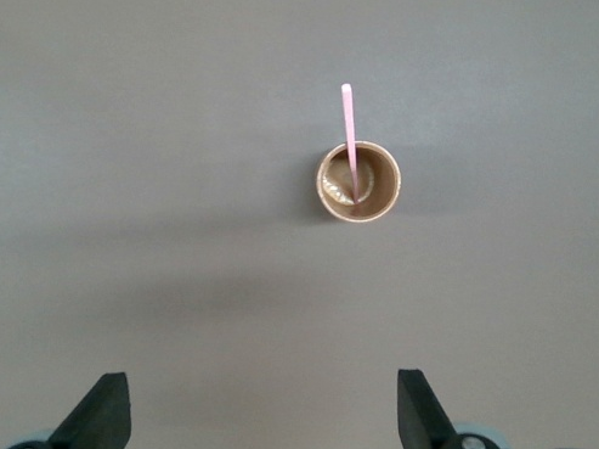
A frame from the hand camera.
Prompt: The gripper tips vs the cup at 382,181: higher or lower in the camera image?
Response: lower

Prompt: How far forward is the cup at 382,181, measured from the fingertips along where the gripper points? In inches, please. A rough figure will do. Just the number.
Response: 15

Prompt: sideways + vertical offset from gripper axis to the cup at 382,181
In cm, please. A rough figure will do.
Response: right 11; up 5

